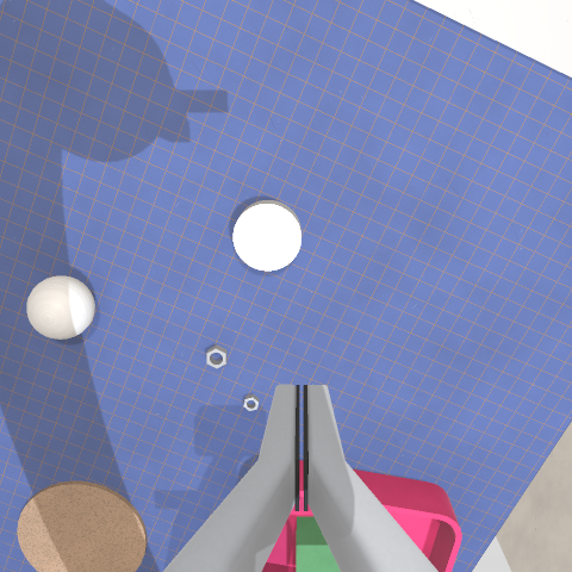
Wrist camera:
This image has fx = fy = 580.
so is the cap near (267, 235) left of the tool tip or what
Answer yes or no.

Yes.

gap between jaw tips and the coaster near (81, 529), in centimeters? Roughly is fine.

38 centimeters away.

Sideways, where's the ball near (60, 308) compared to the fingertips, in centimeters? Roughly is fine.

From here, 14 centimeters to the left.

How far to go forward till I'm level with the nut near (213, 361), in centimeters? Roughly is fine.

I'd say 24 centimeters.

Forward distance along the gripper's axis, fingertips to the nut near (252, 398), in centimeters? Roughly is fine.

About 24 centimeters.

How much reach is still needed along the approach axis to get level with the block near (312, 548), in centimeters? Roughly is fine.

Approximately 21 centimeters.

